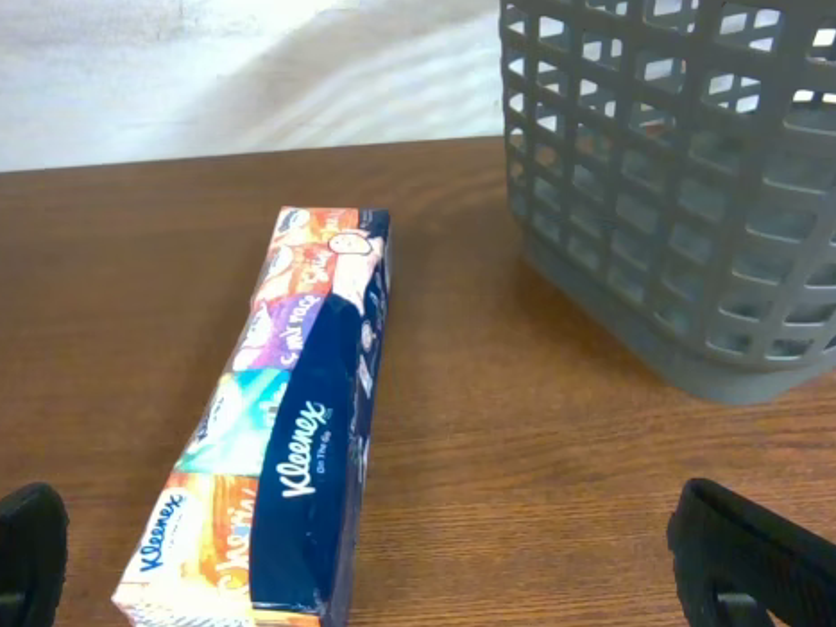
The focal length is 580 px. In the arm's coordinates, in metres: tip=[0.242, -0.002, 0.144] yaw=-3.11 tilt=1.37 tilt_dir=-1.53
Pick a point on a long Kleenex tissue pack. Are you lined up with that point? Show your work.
Long Kleenex tissue pack: at (238, 566)
Going straight down, the gripper lands: below the picture
Error right in the picture ≈ -0.056 m
Error up in the picture ≈ 0.048 m
Picture right, in the arm's axes = (cos(yaw), sin(yaw)) = (cos(-3.11), sin(-3.11)) = (-1.000, -0.032)
Picture up, in the arm's axes = (-sin(yaw), cos(yaw)) = (0.032, -1.000)
Move = error right × picture right + error up × picture up = -0.056 × (-1.000, -0.032) + 0.048 × (0.032, -1.000) = (0.058, -0.046) m
New position = tip + move = (0.242, -0.002) + (0.058, -0.046) = (0.300, -0.048) m
Length of the move = √(0.058² + (-0.046)²) = 0.074 m
Lined up (within 0.02 m)? 0.074 ≥ 0.02, so no
